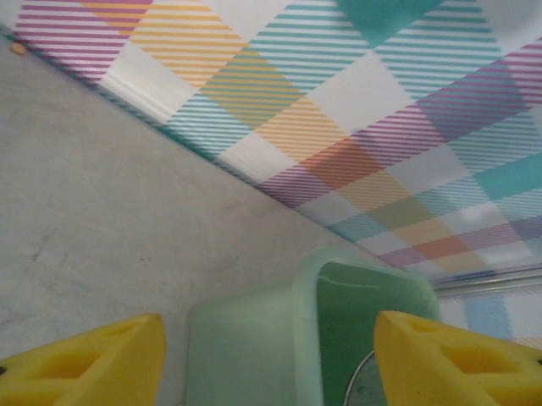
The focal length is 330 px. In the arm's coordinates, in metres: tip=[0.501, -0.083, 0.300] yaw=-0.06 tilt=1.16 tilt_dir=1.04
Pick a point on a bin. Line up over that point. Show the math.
Bin: pixel (286, 342)
Where the gripper would land: (19, 366)
Offset right in the picture ≈ 0.129 m
Offset up in the picture ≈ 0.014 m
Picture right, in the arm's axes = (cos(yaw), sin(yaw)) = (cos(-0.06), sin(-0.06)) = (0.998, -0.060)
Picture up, in the arm's axes = (-sin(yaw), cos(yaw)) = (0.060, 0.998)
Move = offset right × picture right + offset up × picture up = 0.129 × (0.998, -0.060) + 0.014 × (0.060, 0.998) = (0.130, 0.006) m
Target = tip + move = (0.501, -0.083) + (0.130, 0.006) = (0.631, -0.077) m
Distance to move = √(0.130² + 0.006²) = 0.130 m
Lined up already (within 0.02 m)? 0.130 ≥ 0.02, so no
